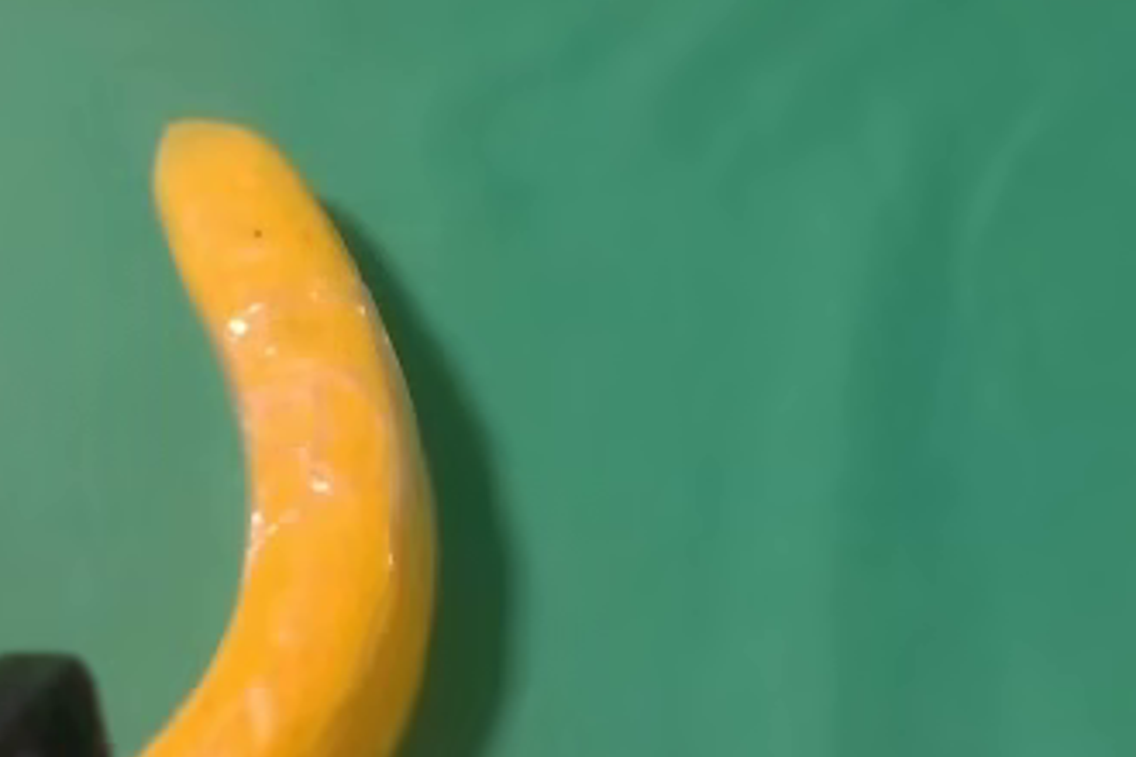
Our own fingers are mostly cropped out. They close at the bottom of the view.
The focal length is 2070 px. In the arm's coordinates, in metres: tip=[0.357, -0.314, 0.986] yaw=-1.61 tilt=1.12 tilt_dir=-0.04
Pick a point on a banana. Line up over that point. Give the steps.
Banana: at (273, 751)
Where the gripper would land: below the image
Gap right in the image ≈ -0.093 m
Gap up in the image ≈ 0.108 m
Image right, in the arm's axes = (cos(yaw), sin(yaw)) = (cos(-1.61), sin(-1.61)) = (-0.039, -0.999)
Image up, in the arm's axes = (-sin(yaw), cos(yaw)) = (0.999, -0.039)
Move = gap right * image right + gap up * image up = -0.093 * (-0.039, -0.999) + 0.108 * (0.999, -0.039) = (0.112, 0.089) m
New position = tip + move = (0.357, -0.314) + (0.112, 0.089) = (0.469, -0.225) m
Distance to move = sqrt(0.112^2 + 0.089^2) = 0.143 m
Lined up before the move (within 0.02 m)? 0.143 >= 0.02, so no
